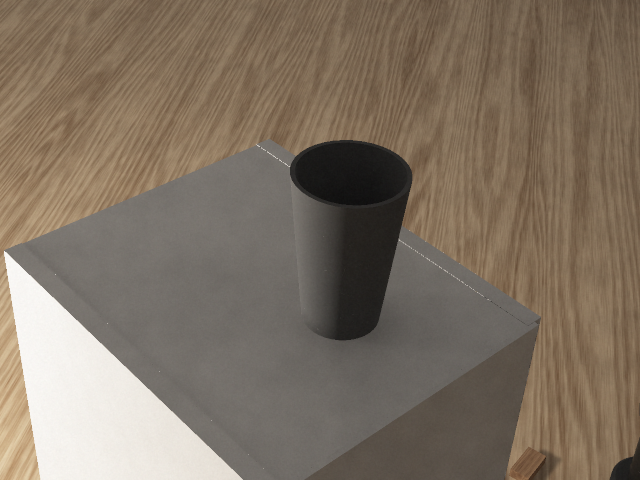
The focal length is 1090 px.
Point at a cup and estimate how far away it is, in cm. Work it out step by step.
Location: (346, 234)
Endpoints: (351, 140), (351, 339)
Size in pixels = 339 − 140 = 199 px
Actual size ≈ 12.5 cm
Depth = focal length × actual size ÷ size in pixels = 1090 × 12.5 ÷ 199 = 68.5 cm
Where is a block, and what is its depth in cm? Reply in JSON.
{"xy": [527, 465], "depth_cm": 135.1}
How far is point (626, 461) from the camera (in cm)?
133.6
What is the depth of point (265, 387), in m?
0.651
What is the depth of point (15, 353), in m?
1.486
